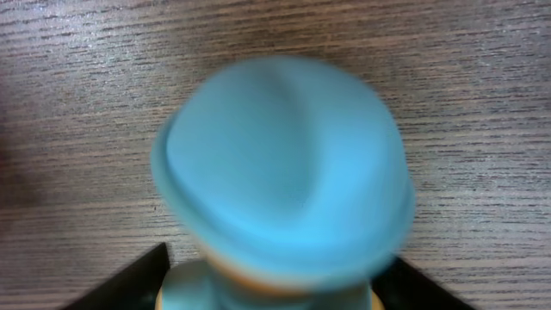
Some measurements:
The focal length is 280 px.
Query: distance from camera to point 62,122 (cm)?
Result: It's roughly 9.3 centimeters from the lens.
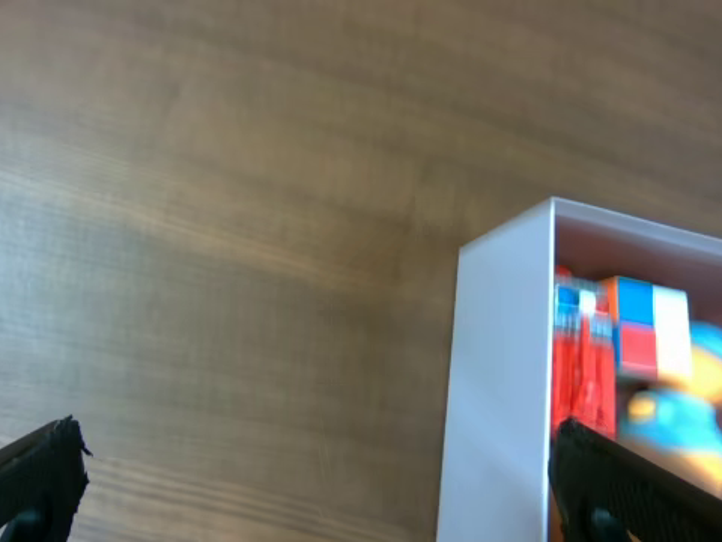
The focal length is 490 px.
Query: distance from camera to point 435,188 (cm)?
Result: It's roughly 33.0 centimeters from the lens.
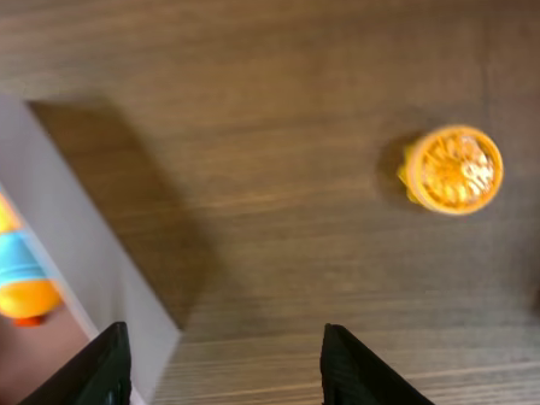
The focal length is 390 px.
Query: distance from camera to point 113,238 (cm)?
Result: It's roughly 25.1 centimeters from the lens.
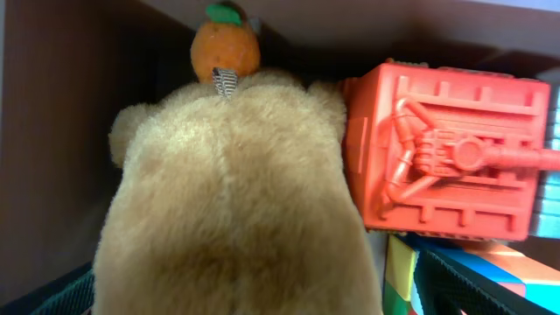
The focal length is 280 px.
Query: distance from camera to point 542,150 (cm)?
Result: It's roughly 7.1 centimeters from the lens.
